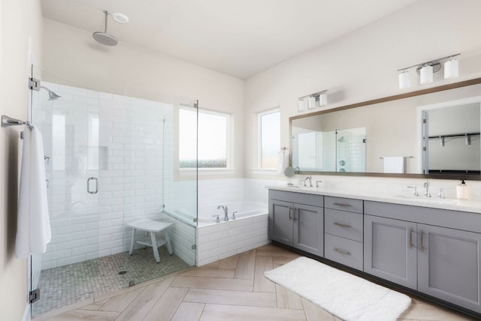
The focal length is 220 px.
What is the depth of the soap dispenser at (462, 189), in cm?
192.5
